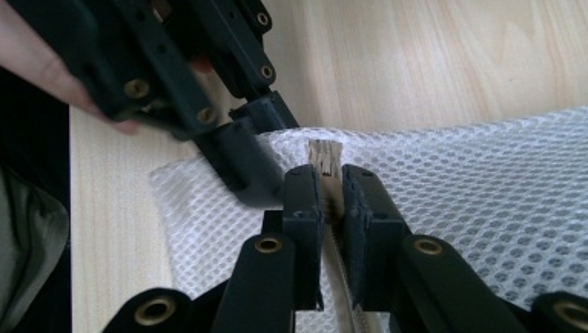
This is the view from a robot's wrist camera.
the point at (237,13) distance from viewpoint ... 130 millimetres
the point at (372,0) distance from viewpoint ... 192 millimetres
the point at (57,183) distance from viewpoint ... 292 millimetres
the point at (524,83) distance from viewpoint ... 176 millimetres
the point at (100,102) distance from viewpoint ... 101 millimetres
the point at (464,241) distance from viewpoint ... 115 millimetres
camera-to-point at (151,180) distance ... 170 millimetres
